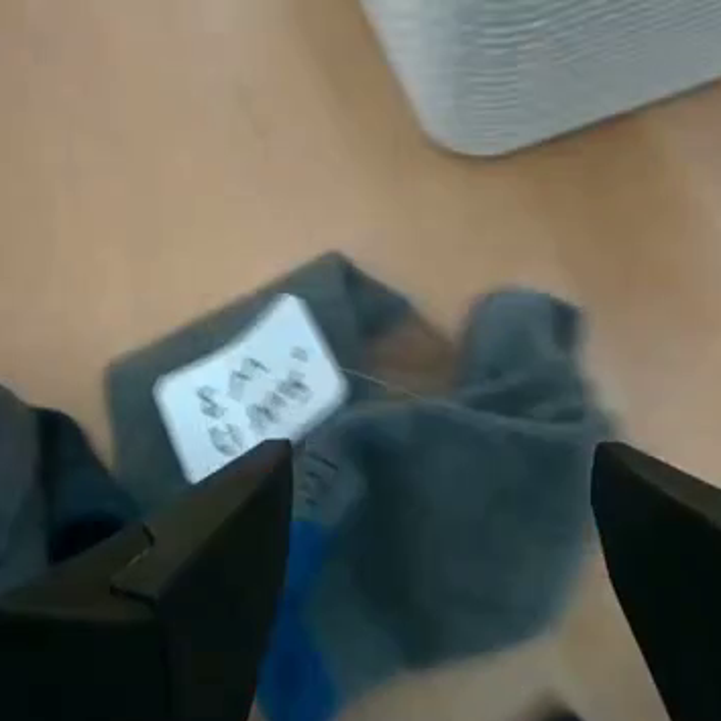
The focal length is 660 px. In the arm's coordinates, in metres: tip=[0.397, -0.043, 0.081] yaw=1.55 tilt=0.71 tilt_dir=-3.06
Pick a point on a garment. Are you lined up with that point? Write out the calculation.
Garment: at (442, 475)
Where the gripper would land if lowered straight down: (453, 531)
Error right in the picture ≈ -0.002 m
Error up in the picture ≈ 0.014 m
Picture right, in the arm's axes = (cos(yaw), sin(yaw)) = (cos(1.55), sin(1.55)) = (0.021, 1.000)
Picture up, in the arm's axes = (-sin(yaw), cos(yaw)) = (-1.000, 0.021)
Move = error right × picture right + error up × picture up = -0.002 × (0.021, 1.000) + 0.014 × (-1.000, 0.021) = (-0.014, -0.002) m
Goal = tip + move = (0.397, -0.043) + (-0.014, -0.002) = (0.383, -0.045) m
Distance to move = √((-0.014)² + (-0.002)²) = 0.014 m
Lined up (within 0.02 m)? 0.014 < 0.02, so yes
